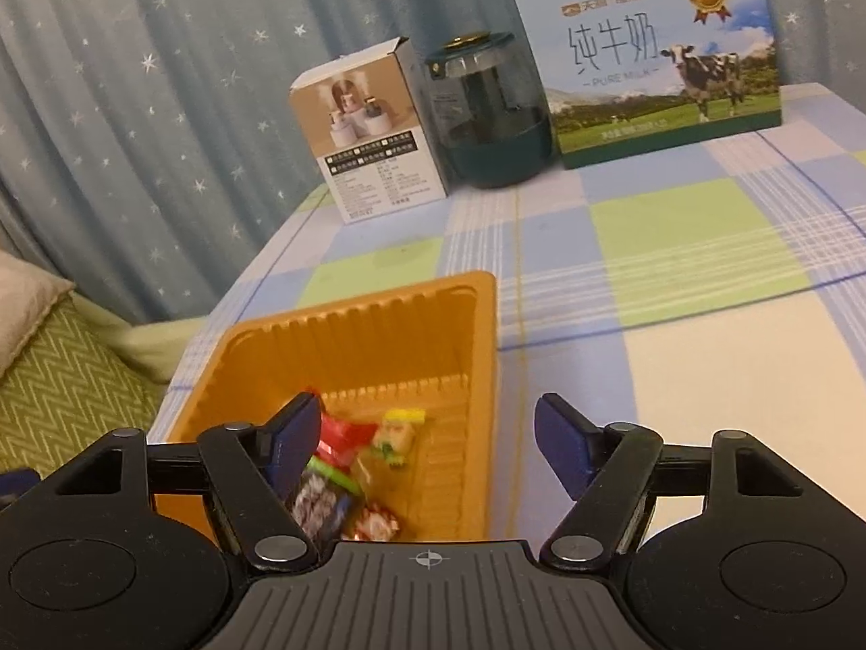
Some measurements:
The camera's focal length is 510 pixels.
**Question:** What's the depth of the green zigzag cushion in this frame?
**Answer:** ~33.3 inches.

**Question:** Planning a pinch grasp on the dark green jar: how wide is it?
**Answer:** ~4.9 inches.

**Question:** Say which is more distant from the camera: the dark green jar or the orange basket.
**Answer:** The dark green jar.

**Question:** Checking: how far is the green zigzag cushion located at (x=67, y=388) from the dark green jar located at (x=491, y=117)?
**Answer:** ~38.2 inches.

